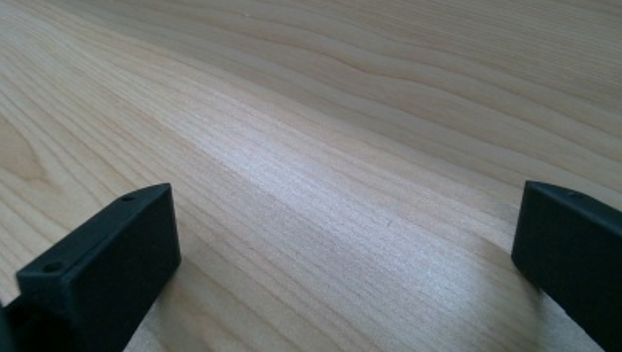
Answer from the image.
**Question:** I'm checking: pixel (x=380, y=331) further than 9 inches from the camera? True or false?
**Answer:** false

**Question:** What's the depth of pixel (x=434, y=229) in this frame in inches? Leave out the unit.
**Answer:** 5.0

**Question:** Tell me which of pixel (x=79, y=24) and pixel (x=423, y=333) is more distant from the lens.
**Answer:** pixel (x=79, y=24)

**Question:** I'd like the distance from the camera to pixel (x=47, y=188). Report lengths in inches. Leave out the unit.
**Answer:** 5.4

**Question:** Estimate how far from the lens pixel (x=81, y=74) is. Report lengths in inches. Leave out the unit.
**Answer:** 7.1

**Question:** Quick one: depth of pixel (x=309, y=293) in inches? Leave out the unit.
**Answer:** 4.4

